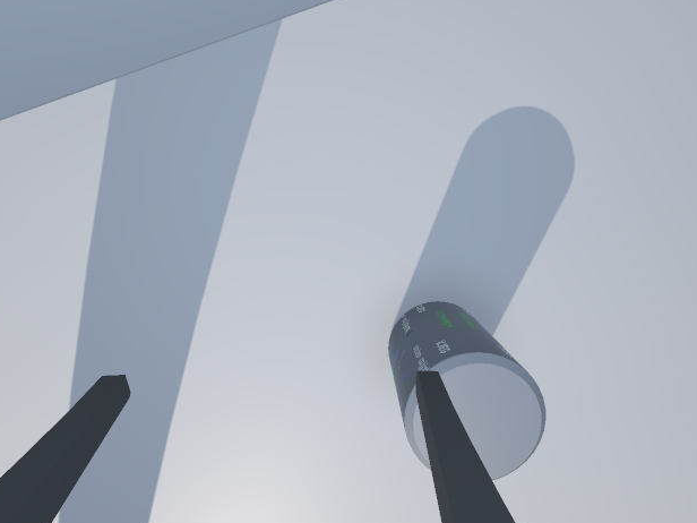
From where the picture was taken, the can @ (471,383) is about 20.9 cm away.
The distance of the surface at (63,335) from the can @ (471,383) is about 30.8 cm.
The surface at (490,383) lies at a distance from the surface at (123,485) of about 31.8 cm.
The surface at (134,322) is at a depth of 32.1 cm.
